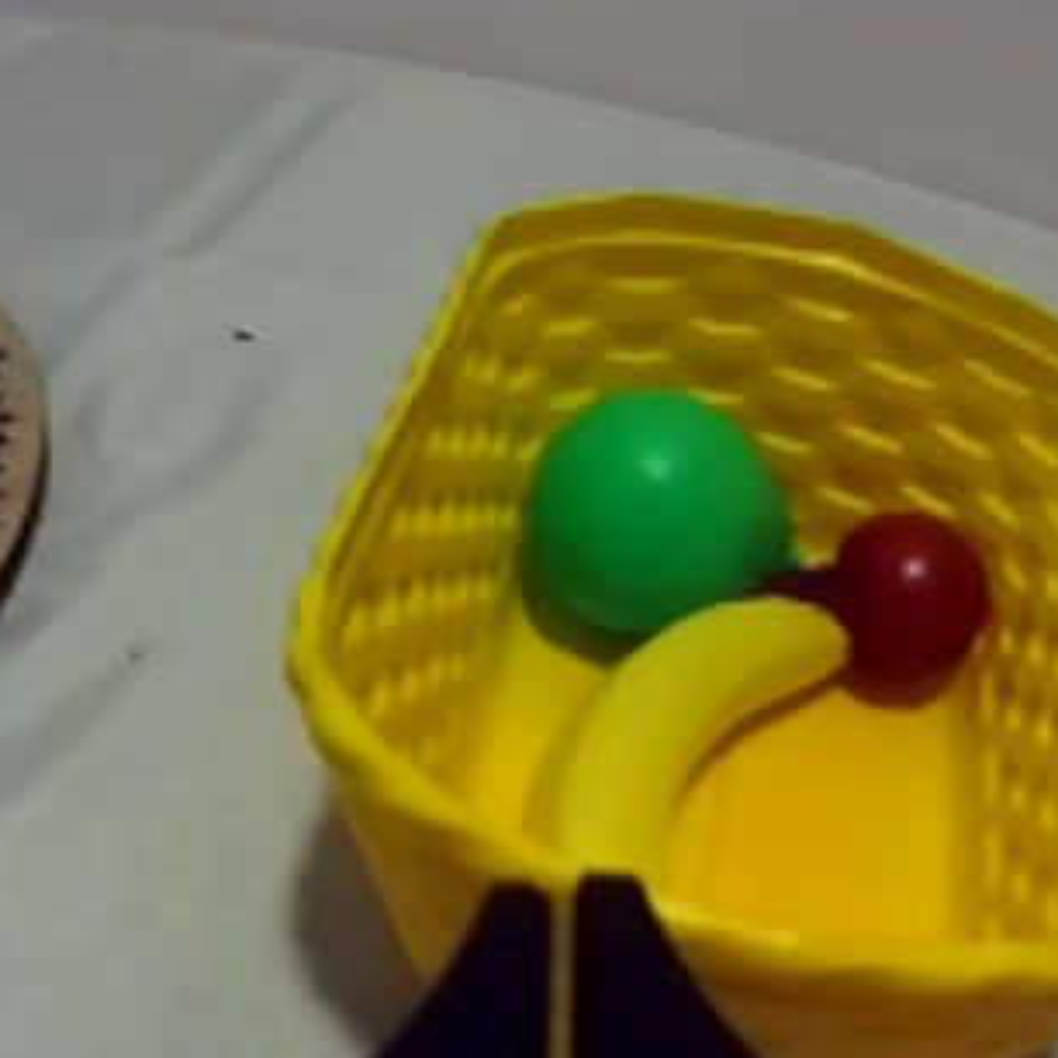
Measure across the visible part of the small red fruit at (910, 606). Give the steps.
Actual size ≈ 4.6 cm
Edges: (848, 535), (960, 663)
Size in pixels = sqrt((960 - 848)^2 + (663 - 535)^2) = 170 px
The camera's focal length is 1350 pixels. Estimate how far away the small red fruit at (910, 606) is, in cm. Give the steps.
Depth = focal length * actual size / size in pixels = 1350 * 4.6 / 170 = 36.5 cm
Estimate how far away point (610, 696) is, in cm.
31.4
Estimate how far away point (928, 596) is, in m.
0.350
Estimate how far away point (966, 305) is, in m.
0.342
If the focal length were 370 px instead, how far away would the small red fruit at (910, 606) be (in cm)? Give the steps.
Depth = focal length * actual size / size in pixels = 370 * 4.6 / 170 = 10.0 cm
